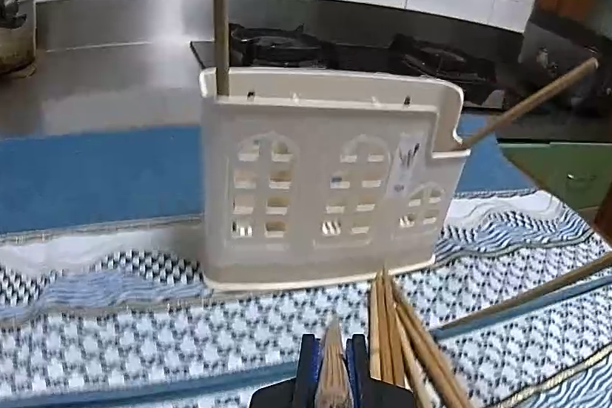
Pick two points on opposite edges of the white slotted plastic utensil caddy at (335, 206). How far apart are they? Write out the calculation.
Actual size ≈ 15.5 cm
Edge pixels: (332, 71), (337, 281)
Apparent size = √((337 − 332)² + (281 − 71)²) = 210 px
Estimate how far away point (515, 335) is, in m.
0.33
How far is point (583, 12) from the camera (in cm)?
121.4
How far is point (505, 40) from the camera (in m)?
1.34
